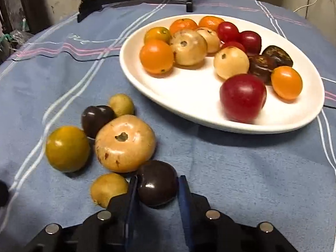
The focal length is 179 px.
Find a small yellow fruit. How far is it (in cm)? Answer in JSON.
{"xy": [109, 189], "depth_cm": 10.9}
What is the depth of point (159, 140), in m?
0.151
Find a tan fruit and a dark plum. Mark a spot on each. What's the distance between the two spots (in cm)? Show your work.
Tan fruit: pixel (125, 143), depth ≈ 12.4 cm
Dark plum: pixel (158, 183), depth ≈ 11.0 cm
Offset in the image plane ≈ 3.4 cm
Depth offset = 12.4 − 11.0 = 1.4 cm
Distance = √(offset in the image plane² + depth offset²) = √(3.4² + 1.4²) = 3.7 cm
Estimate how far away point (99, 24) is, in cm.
35.7
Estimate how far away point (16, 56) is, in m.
0.336
